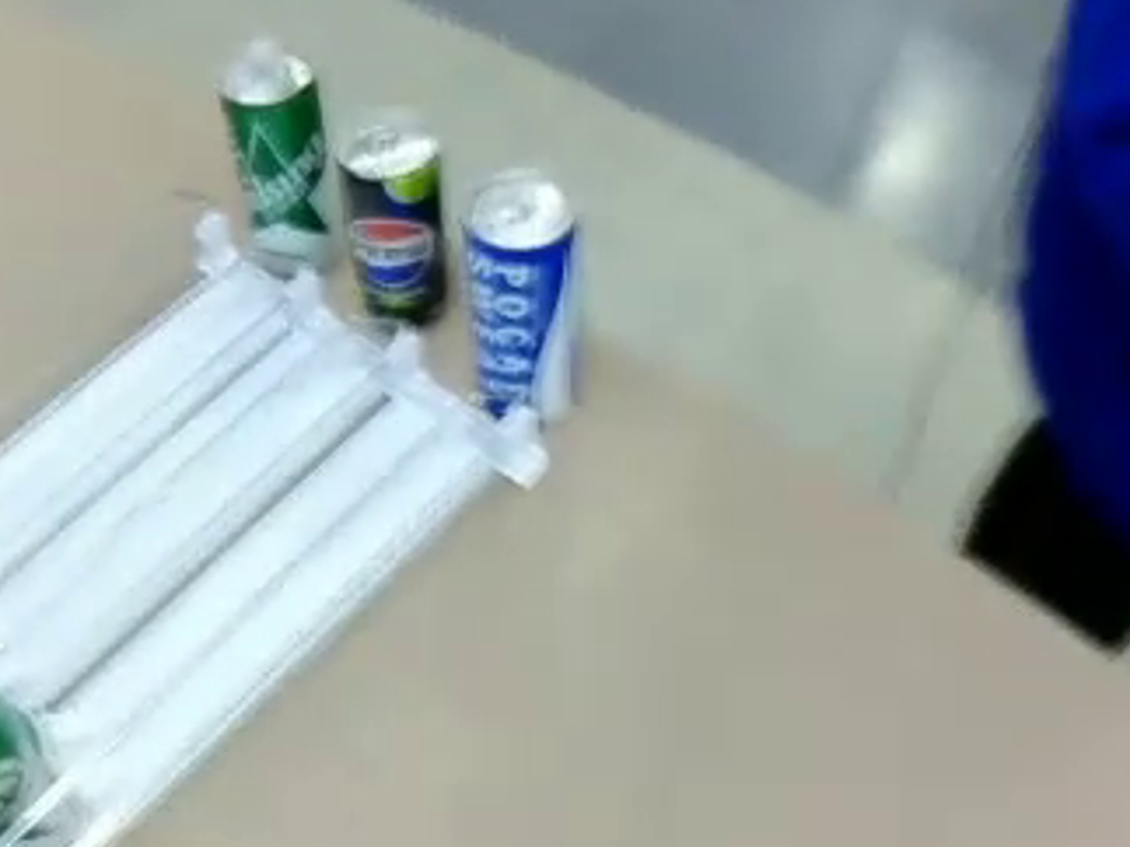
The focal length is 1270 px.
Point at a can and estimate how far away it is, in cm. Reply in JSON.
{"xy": [523, 278], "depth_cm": 55.7}
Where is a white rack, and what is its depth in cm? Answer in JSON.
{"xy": [159, 547], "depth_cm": 62.3}
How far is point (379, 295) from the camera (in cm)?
66.6
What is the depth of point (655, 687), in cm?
56.3
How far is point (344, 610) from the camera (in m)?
0.596
